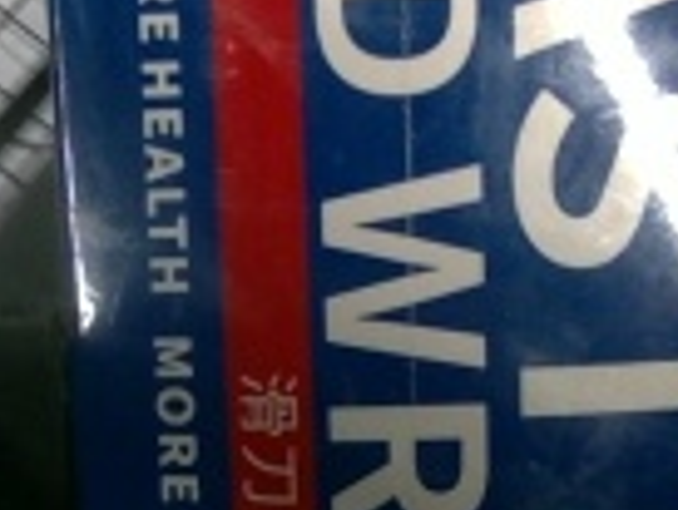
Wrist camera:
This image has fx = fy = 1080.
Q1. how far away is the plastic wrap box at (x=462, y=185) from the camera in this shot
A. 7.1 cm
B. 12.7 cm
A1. A

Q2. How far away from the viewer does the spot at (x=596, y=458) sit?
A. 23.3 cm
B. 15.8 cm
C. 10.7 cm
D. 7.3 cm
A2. D

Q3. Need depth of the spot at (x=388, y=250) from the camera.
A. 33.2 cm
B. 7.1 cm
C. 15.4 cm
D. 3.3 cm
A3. B

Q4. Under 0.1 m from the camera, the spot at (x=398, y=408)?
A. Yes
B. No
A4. A

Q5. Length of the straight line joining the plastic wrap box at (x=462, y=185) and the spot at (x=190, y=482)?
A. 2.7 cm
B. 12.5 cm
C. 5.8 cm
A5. A

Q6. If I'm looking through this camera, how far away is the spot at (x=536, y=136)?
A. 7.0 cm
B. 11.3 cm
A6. A

